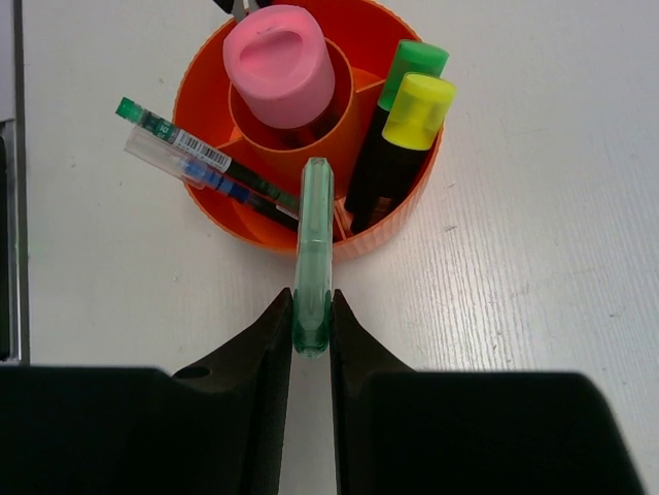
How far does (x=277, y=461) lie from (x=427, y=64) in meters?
0.18

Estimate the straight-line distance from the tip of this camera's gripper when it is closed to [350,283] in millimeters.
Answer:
146

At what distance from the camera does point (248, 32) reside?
0.15 meters

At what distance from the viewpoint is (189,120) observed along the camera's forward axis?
0.24 m

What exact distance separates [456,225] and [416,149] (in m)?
0.10

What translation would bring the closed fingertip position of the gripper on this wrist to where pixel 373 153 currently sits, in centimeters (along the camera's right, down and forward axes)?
(2.9, -7.0, 6.4)

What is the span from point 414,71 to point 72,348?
1.062ft

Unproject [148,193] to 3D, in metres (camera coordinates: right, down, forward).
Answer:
(-0.148, -0.049, 0.329)

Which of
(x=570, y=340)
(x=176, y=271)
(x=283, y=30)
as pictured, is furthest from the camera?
(x=176, y=271)

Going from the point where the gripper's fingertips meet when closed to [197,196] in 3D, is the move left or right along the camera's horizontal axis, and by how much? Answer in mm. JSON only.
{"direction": "left", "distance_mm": 67}

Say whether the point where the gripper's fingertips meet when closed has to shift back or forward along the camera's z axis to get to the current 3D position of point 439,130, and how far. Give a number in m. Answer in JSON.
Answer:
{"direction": "forward", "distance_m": 0.051}

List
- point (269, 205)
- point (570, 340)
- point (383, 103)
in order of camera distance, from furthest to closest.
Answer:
point (570, 340) > point (269, 205) > point (383, 103)

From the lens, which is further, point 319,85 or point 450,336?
point 450,336

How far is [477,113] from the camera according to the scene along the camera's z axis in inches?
11.63

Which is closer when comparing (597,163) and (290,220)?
(290,220)

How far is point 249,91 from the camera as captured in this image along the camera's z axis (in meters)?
0.16

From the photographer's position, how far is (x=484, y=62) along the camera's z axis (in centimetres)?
30.0

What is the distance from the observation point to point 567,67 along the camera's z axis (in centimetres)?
29.0

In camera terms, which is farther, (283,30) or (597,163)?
(597,163)

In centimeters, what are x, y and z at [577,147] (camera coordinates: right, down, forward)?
(17.4, -7.4, 28.1)

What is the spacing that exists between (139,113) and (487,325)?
24.5cm

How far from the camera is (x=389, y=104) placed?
0.20 m

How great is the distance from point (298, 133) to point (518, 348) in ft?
0.67

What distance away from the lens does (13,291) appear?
1.085 ft

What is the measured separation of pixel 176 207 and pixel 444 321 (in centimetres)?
22.4

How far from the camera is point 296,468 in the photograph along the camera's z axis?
0.27m

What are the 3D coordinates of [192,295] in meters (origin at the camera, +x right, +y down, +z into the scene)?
(-0.106, 0.032, 0.311)
